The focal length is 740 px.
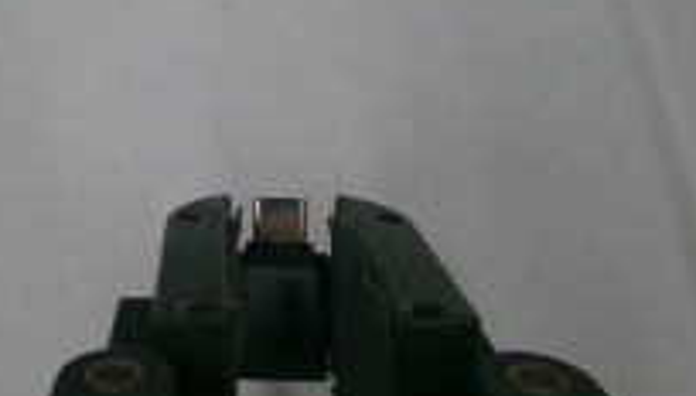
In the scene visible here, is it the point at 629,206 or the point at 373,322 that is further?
the point at 629,206

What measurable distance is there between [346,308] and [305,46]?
0.072 metres

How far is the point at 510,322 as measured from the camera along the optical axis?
0.468 ft

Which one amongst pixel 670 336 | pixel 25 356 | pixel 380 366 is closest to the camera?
pixel 380 366

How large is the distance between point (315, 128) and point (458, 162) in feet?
0.091

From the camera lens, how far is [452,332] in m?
0.073

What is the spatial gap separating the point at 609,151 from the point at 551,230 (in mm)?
19

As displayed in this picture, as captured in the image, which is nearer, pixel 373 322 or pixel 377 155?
pixel 373 322

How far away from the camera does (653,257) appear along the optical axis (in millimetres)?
149

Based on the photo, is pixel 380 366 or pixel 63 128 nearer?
pixel 380 366

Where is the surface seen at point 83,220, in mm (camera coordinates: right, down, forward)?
(-49, 4, 132)

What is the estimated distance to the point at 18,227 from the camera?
0.130 metres

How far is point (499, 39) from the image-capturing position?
15.1 centimetres

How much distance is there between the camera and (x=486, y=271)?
14.3 cm

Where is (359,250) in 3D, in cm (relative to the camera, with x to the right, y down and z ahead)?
(0.1, 0.6, 8.7)

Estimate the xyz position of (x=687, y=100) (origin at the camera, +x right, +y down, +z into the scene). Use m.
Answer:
(0.063, -0.018, 0.155)

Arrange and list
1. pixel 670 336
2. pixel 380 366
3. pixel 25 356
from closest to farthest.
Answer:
pixel 380 366 < pixel 25 356 < pixel 670 336

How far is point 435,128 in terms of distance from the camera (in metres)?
0.146

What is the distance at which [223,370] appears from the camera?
7.2cm

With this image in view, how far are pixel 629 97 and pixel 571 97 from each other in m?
0.011

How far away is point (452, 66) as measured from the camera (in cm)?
14.9

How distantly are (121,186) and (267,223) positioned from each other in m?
0.056

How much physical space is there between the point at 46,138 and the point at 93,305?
0.109ft
